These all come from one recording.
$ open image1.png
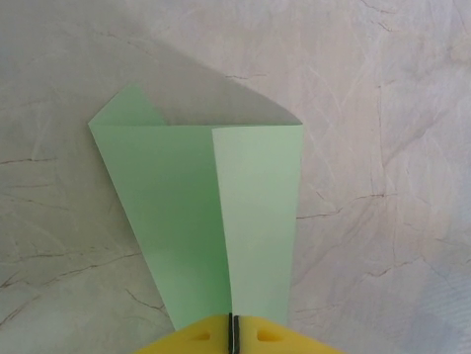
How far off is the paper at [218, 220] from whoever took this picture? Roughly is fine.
0.13 meters.
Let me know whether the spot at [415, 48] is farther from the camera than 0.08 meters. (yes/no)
Yes.
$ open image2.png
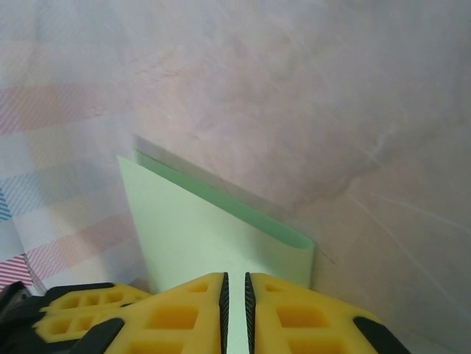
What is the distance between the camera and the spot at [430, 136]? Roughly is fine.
0.06 meters.
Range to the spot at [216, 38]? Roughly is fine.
0.09 meters.
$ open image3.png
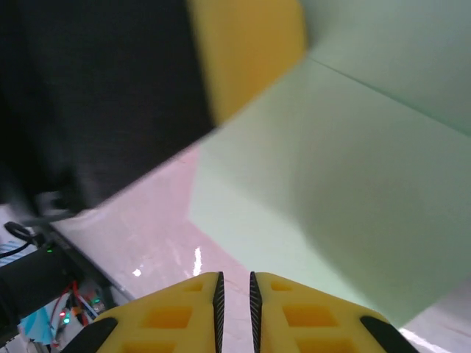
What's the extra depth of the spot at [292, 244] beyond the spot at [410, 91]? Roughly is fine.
0.04 meters.
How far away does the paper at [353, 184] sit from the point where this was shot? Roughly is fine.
0.09 meters.
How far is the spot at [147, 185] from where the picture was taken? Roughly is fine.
0.17 meters.
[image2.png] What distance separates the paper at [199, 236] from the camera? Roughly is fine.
0.12 meters.
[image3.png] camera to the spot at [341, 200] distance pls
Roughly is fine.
0.09 meters.
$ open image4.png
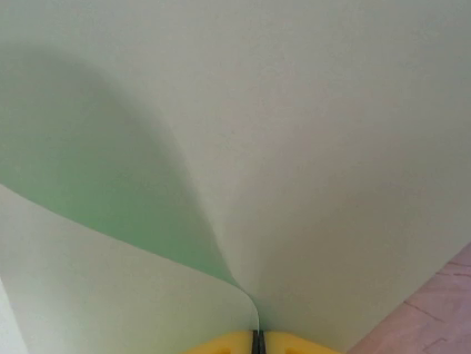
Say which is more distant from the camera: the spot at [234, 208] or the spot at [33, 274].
The spot at [33, 274].
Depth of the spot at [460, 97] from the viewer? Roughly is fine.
0.07 meters.
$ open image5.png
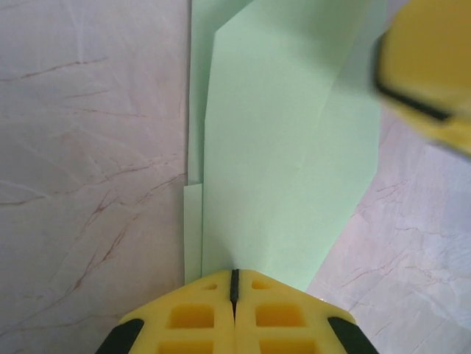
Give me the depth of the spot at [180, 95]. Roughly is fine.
0.08 meters.
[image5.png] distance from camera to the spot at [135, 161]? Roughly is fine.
0.07 meters.
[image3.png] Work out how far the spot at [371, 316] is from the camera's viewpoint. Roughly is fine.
0.06 meters.
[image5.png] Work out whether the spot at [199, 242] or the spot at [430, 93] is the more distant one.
The spot at [199, 242].
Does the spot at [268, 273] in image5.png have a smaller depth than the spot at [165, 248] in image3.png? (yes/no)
Yes.
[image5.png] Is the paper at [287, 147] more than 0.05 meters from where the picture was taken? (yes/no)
Yes.
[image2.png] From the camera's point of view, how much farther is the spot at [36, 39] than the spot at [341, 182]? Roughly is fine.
0.11 meters.
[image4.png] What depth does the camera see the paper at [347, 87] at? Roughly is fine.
0.07 meters.
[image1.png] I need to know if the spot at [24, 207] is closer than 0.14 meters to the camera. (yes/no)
Yes.
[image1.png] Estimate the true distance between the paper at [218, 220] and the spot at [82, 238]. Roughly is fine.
0.04 meters.
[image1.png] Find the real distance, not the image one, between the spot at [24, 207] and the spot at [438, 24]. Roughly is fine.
0.20 meters.
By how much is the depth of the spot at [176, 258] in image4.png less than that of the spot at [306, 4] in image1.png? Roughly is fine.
0.04 meters.
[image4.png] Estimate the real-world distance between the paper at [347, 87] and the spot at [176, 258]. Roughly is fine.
0.05 meters.
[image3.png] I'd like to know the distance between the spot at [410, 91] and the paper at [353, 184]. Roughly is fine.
0.03 meters.
